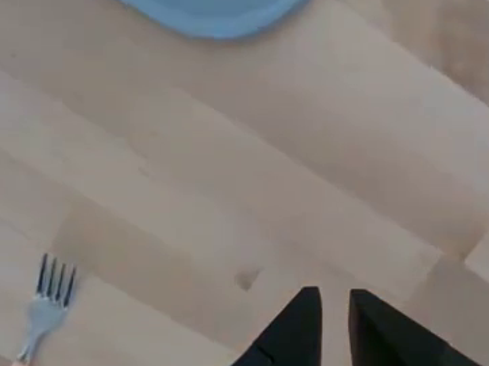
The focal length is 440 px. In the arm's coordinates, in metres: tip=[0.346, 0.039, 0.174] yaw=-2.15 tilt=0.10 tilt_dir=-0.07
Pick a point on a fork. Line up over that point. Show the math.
Fork: at (54, 288)
Where the gripper would land: (332, 182)
Gap right in the picture ≈ -0.195 m
Gap up in the picture ≈ -0.076 m
Picture right, in the arm's axes = (cos(yaw), sin(yaw)) = (cos(-2.15), sin(-2.15)) = (-0.547, -0.837)
Picture up, in the arm's axes = (-sin(yaw), cos(yaw)) = (0.837, -0.547)
Move = gap right × picture right + gap up × picture up = -0.195 × (-0.547, -0.837) + (-0.076) × (0.837, -0.547) = (0.043, 0.205) m
New position = tip + move = (0.346, 0.039) + (0.043, 0.205) = (0.389, 0.244) m
Length of the move = √(0.043² + 0.205²) = 0.209 m
Already lined up (within 0.02 m)? 0.209 ≥ 0.02, so no
